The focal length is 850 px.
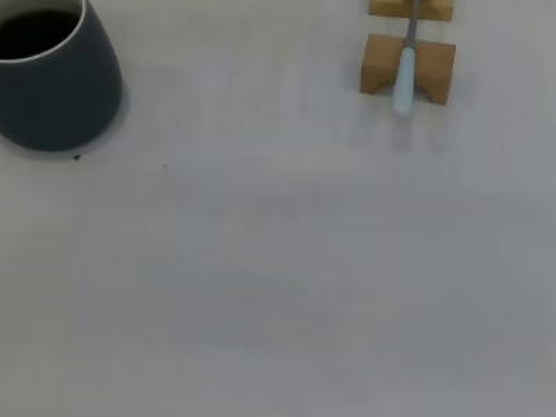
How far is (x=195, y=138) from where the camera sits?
1.847ft

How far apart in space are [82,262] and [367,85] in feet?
0.726

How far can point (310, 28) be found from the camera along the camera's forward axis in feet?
1.999

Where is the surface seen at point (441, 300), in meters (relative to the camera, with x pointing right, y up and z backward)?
(0.097, -0.055, -0.500)

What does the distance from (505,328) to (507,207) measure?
83 millimetres

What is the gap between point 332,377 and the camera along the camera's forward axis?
1.567 ft

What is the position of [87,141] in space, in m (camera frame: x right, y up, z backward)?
(-0.124, 0.043, -0.561)

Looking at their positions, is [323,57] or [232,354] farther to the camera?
[323,57]

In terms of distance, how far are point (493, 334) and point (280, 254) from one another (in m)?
0.135

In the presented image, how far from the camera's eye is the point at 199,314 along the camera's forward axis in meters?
0.499

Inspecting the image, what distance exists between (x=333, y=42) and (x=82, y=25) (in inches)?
7.01

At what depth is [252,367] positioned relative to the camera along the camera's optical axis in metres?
0.482

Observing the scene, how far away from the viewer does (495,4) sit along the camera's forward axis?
61.6 cm

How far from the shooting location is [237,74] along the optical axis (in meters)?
0.589

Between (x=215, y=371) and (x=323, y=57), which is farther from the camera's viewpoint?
(x=323, y=57)

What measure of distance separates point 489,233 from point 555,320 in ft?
0.217

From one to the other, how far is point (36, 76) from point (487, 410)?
320 millimetres

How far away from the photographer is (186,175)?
0.549 meters

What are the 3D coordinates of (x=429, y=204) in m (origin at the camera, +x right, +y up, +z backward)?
(0.096, 0.003, -0.533)

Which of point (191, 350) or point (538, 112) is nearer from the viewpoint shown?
point (191, 350)

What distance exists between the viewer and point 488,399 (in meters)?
0.468
